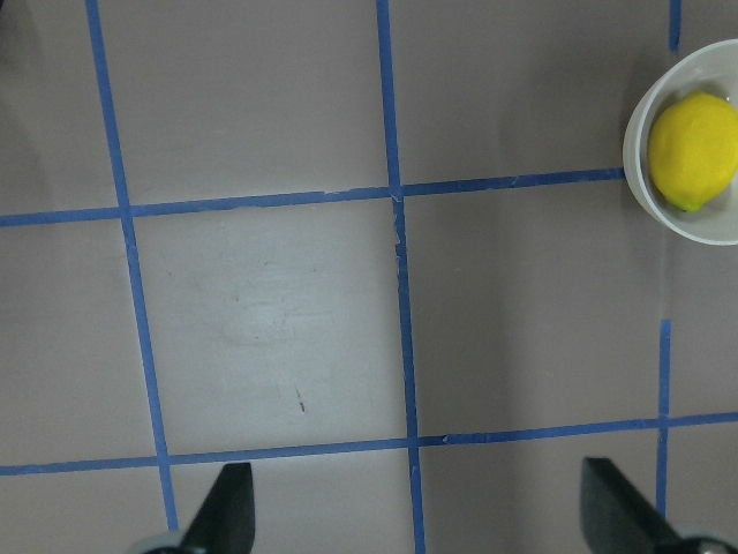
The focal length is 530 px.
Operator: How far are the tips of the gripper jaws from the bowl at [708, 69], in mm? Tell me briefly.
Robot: About 420mm from the bowl.
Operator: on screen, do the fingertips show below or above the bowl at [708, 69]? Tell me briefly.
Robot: The fingertips appear below the bowl at [708, 69] in the image.
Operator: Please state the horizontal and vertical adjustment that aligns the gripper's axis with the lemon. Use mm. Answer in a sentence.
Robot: Slide 230mm to the right and 133mm up.
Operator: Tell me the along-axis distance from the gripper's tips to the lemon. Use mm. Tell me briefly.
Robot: Close to 263mm.
